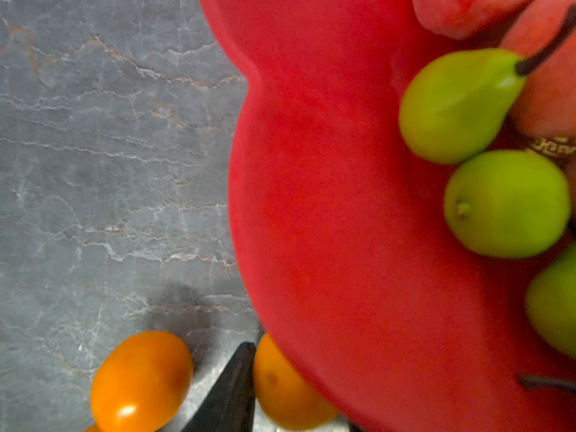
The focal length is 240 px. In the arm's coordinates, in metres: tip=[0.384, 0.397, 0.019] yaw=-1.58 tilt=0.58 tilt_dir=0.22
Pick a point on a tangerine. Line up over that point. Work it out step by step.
Tangerine: at (286, 385)
Where the gripper would land: (301, 353)
Error right in the image ~ -0.001 m
Error up in the image ~ 0.000 m
Image right, in the arm's axes = (cos(yaw), sin(yaw)) = (cos(-1.58), sin(-1.58)) = (-0.009, -1.000)
Image up, in the arm's axes = (-sin(yaw), cos(yaw)) = (1.000, -0.009)
Move = error right * image right + error up * image up = -0.001 * (-0.009, -1.000) + 0.000 * (1.000, -0.009) = (0.000, 0.001) m
Goal = tip + move = (0.384, 0.397) + (0.000, 0.001) = (0.384, 0.398) m
Distance to move = sqrt(0.000**2 + 0.001**2) = 0.001 m
Lined up to begin with (within 0.02 m)? 0.001 < 0.02, so yes
